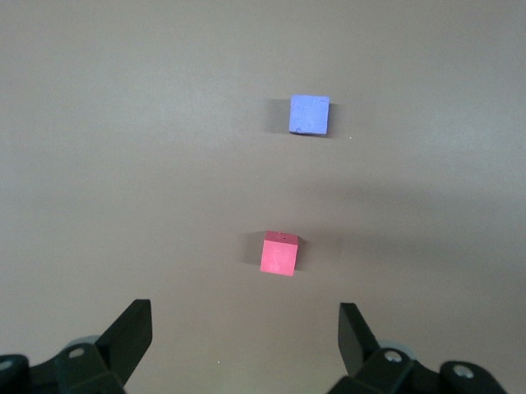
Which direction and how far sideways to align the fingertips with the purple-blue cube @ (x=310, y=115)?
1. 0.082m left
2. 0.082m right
2. 0.082m right
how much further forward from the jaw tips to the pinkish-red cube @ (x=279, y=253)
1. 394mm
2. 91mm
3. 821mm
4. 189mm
1. 394mm
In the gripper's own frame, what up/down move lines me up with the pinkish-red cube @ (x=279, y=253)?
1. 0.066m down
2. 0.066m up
1. 0.066m down
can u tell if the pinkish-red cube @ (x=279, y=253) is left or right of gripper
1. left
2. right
2. right
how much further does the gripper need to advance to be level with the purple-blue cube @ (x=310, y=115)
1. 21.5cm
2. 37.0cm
2. 37.0cm
